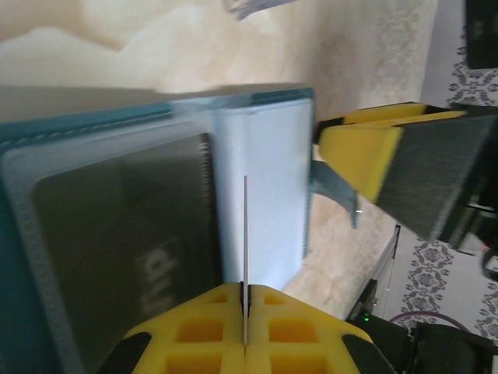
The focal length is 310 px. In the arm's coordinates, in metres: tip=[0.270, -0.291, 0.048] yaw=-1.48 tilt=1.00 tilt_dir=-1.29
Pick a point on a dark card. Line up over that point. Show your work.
Dark card: at (125, 249)
Where the gripper would land: (184, 274)
Error right in the image ≈ -0.021 m
Error up in the image ≈ 0.019 m
Image right, in the arm's axes = (cos(yaw), sin(yaw)) = (cos(-1.48), sin(-1.48)) = (0.091, -0.996)
Image up, in the arm's axes = (-sin(yaw), cos(yaw)) = (0.996, 0.091)
Move = error right × image right + error up × image up = -0.021 × (0.091, -0.996) + 0.019 × (0.996, 0.091) = (0.017, 0.023) m
Target = tip + move = (0.270, -0.291) + (0.017, 0.023) = (0.287, -0.268) m
Length of the move = √(0.017² + 0.023²) = 0.029 m
Lined up already (within 0.02 m)? 0.029 ≥ 0.02, so no
